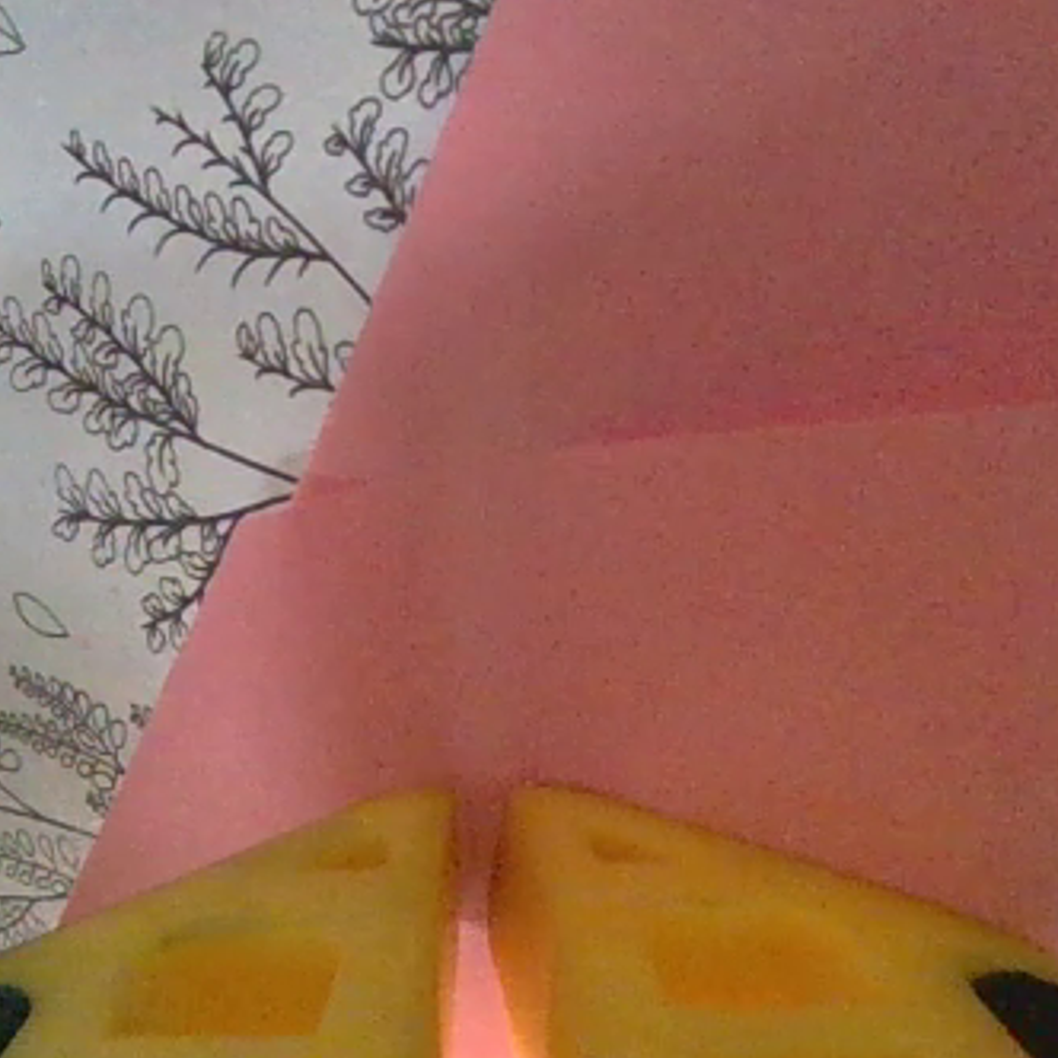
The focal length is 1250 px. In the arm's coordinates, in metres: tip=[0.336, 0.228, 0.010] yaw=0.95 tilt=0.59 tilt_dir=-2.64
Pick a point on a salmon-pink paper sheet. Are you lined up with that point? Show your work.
Salmon-pink paper sheet: pixel (909, 444)
Where the gripper would land: (500, 846)
Gap right in the image ≈ 0.029 m
Gap up in the image ≈ 0.035 m
Image right, in the arm's axes = (cos(yaw), sin(yaw)) = (cos(0.95), sin(0.95)) = (0.582, 0.813)
Image up, in the arm's axes = (-sin(yaw), cos(yaw)) = (-0.813, 0.582)
Move = gap right × image right + gap up × image up = 0.029 × (0.582, 0.813) + 0.035 × (-0.813, 0.582) = (-0.012, 0.044) m
Target = tip + move = (0.336, 0.228) + (-0.012, 0.044) = (0.324, 0.272) m
Length of the move = √((-0.012)² + 0.044²) = 0.046 m
Lined up (within 0.02 m)? 0.046 ≥ 0.02, so no
